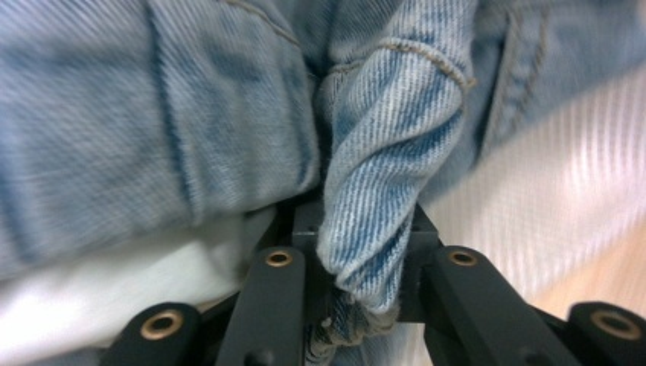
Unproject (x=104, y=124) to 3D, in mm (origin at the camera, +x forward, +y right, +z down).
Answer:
(68, -45, -12)

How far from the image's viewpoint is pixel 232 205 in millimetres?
77

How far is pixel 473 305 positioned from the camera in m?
0.06

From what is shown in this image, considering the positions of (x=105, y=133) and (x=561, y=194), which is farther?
(x=561, y=194)

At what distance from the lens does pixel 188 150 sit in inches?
3.08

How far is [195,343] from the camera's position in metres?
0.06

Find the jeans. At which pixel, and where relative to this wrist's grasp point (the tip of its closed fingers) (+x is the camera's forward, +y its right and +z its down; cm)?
(381, 176), offset (-4.5, 0.2, -0.8)

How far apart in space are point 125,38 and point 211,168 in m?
0.03

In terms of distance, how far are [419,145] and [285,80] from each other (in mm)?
38

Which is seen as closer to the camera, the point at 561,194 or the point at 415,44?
the point at 415,44

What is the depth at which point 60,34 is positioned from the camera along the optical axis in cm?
6.7

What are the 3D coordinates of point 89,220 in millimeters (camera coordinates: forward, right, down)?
(72, -51, 8)

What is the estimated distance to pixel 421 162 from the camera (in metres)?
0.07

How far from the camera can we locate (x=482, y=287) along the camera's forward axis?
2.43 inches

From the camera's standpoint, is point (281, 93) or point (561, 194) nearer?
point (281, 93)

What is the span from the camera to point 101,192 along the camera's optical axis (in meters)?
0.07

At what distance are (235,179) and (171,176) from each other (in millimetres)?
15

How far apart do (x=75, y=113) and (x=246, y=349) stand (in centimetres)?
5.7
